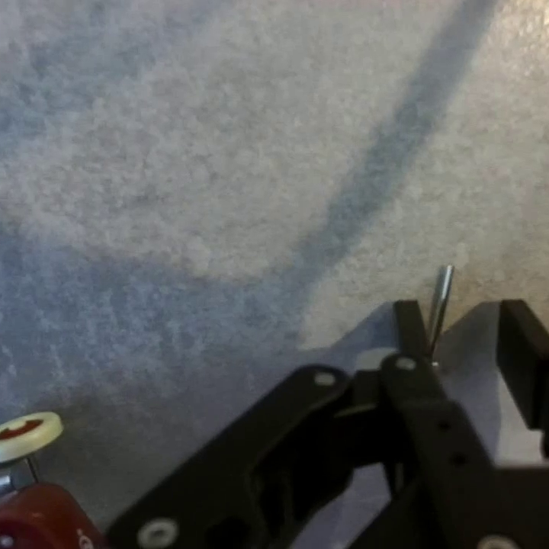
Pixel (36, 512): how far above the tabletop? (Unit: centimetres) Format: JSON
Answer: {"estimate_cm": 4.1}
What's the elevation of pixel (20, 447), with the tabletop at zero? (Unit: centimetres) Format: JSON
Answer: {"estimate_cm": 1.9}
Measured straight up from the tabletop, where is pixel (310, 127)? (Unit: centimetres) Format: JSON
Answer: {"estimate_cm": 0.0}
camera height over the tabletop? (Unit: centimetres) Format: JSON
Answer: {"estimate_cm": 16.5}
